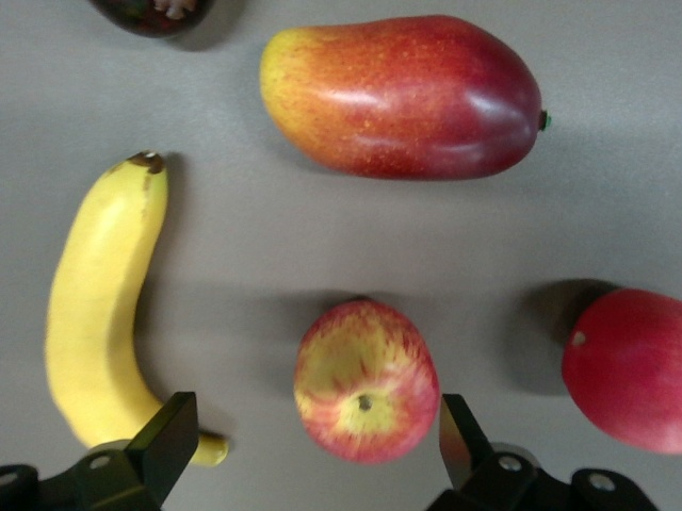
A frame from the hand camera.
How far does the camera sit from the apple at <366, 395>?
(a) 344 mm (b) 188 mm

(b) 188 mm

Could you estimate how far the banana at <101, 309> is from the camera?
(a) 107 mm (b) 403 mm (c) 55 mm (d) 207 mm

(d) 207 mm

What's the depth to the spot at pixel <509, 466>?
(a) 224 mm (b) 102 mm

(b) 102 mm

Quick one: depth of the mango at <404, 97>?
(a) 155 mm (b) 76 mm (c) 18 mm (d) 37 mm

(a) 155 mm

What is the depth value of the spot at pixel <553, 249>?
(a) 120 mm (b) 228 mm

(b) 228 mm

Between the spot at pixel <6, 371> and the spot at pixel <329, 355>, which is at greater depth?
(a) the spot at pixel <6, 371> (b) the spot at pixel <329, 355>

(a) the spot at pixel <6, 371>

